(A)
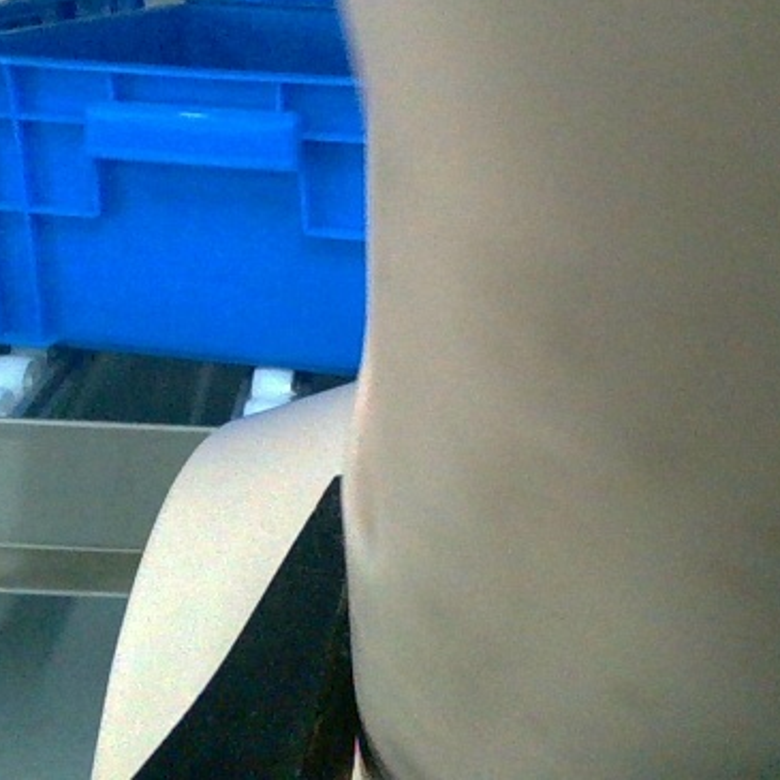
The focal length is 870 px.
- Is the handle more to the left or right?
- left
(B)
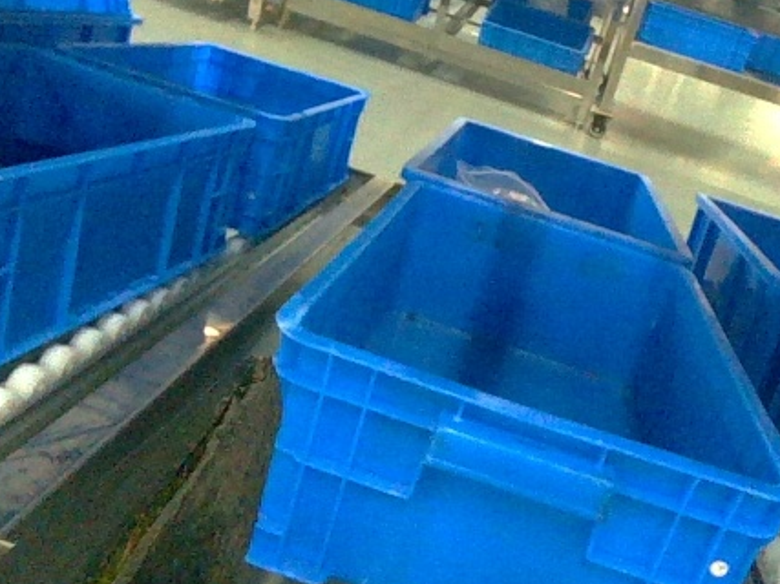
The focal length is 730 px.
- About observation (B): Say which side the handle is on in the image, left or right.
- right
